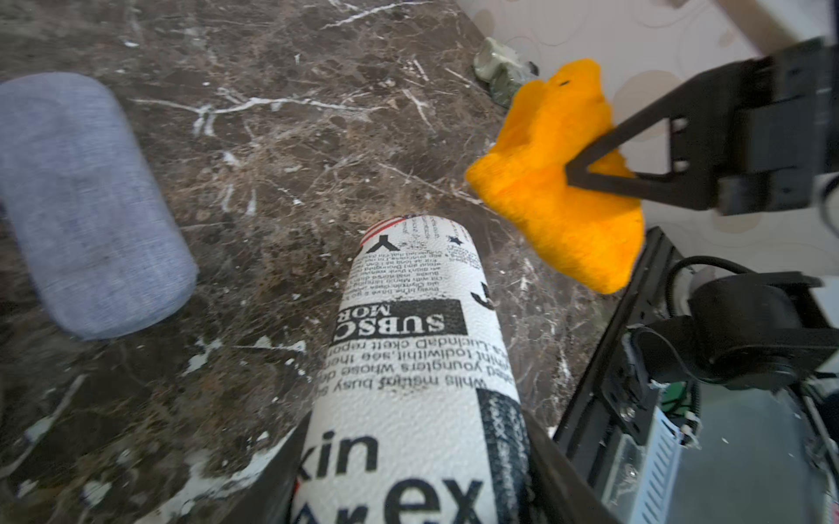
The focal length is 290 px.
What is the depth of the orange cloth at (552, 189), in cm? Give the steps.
Physical size ~ 13.9 cm
Endpoints: (522, 87), (581, 282)
Apparent size = sqrt((581 - 522)**2 + (282 - 87)**2) = 204 px
Depth = focal length * physical size / apparent size = 290 * 13.9 / 204 = 19.8 cm
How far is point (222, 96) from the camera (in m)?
0.26
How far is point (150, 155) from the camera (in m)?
0.21
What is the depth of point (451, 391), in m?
0.07
